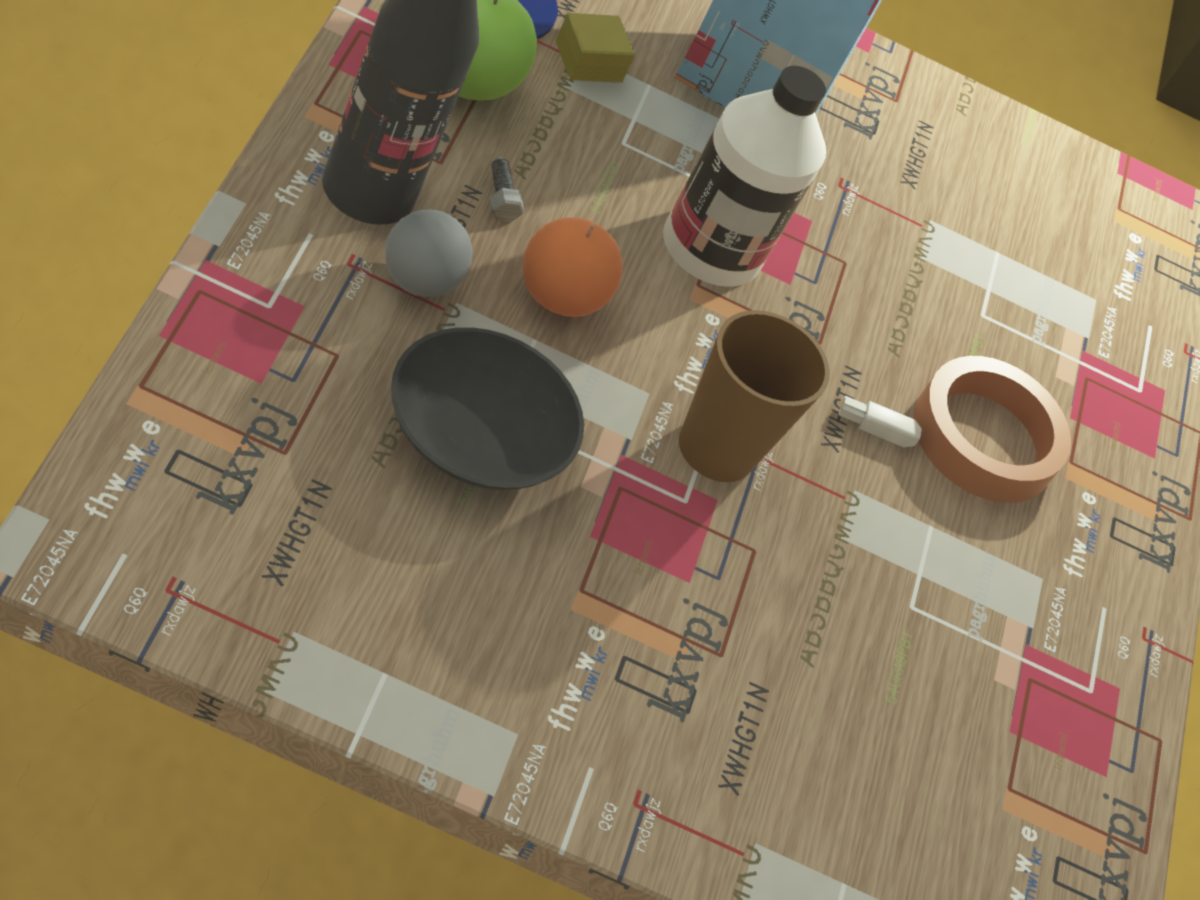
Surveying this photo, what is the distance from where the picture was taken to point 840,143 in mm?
1569

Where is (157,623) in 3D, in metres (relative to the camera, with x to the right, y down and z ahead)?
(-0.228, 0.089, 1.144)

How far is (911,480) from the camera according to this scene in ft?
4.563

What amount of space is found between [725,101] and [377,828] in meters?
0.722

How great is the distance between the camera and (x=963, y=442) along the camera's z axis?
139.2 cm

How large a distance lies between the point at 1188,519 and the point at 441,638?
539 mm

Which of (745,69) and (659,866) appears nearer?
(659,866)

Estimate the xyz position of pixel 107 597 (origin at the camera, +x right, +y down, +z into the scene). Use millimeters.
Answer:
(-253, 76, 1144)

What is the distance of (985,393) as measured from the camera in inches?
57.38

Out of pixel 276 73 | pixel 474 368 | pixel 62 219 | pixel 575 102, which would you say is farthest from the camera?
pixel 276 73

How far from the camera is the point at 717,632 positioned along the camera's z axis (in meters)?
1.265

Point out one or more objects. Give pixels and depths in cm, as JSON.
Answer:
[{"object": "plug", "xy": [881, 422], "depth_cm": 139.3}, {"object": "cup", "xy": [741, 415], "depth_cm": 127.8}]

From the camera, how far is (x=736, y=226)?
4.584 ft

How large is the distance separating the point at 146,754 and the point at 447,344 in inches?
28.03

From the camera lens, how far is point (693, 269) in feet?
4.701

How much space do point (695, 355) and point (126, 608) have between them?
41.7 centimetres

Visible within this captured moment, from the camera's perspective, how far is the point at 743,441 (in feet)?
4.256

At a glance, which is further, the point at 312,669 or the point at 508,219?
the point at 508,219
